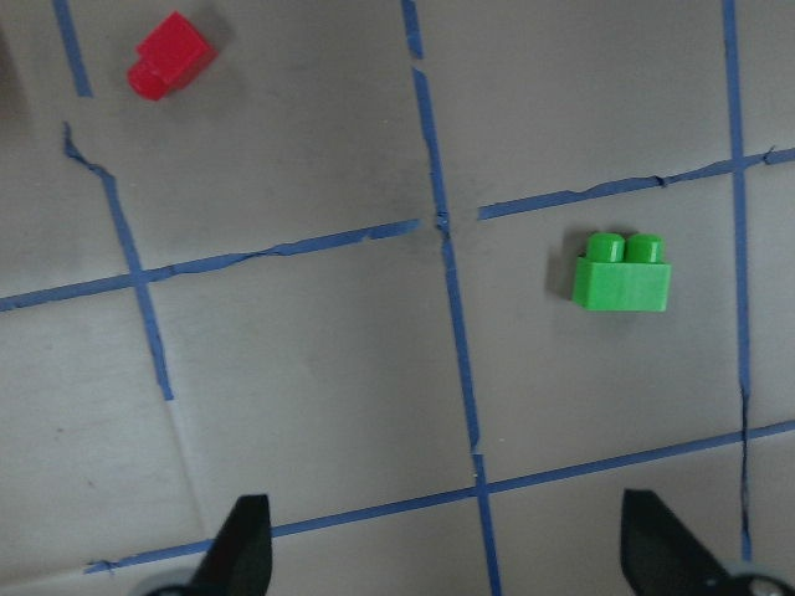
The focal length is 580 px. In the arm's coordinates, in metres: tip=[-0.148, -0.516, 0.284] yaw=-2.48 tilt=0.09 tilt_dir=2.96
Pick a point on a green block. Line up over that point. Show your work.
Green block: at (614, 279)
Spot straight below the gripper: (393, 307)
Error right in the image: about 0.164 m
Error up in the image: about 0.019 m
Image right, in the arm's axes = (cos(yaw), sin(yaw)) = (cos(-2.48), sin(-2.48)) = (-0.789, -0.614)
Image up, in the arm's axes = (-sin(yaw), cos(yaw)) = (0.614, -0.789)
Move = error right * image right + error up * image up = 0.164 * (-0.789, -0.614) + 0.019 * (0.614, -0.789) = (-0.118, -0.116) m
New position = tip + move = (-0.148, -0.516) + (-0.118, -0.116) = (-0.266, -0.632) m
Distance to move = sqrt((-0.118)^2 + (-0.116)^2) = 0.165 m
Lined up already (within 0.02 m)? 0.165 >= 0.02, so no
